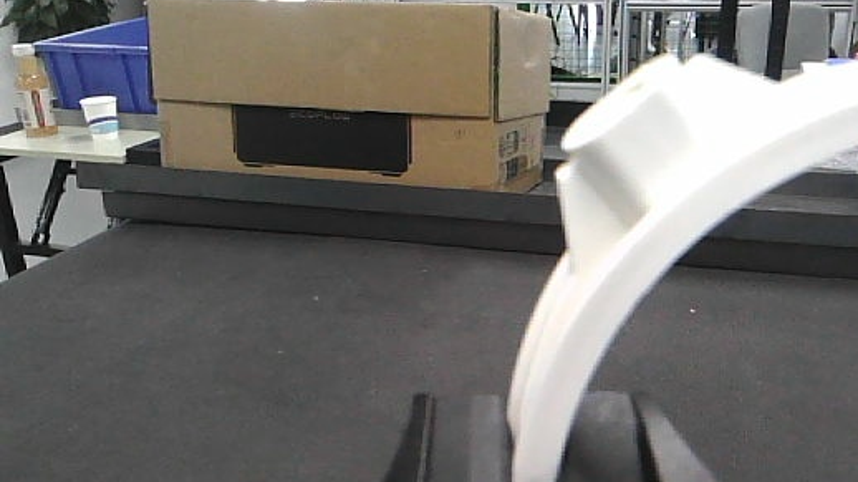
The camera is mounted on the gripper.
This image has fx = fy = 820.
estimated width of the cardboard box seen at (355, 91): 8 in.
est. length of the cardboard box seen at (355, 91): 20 in.
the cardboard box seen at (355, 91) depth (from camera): 39 in.
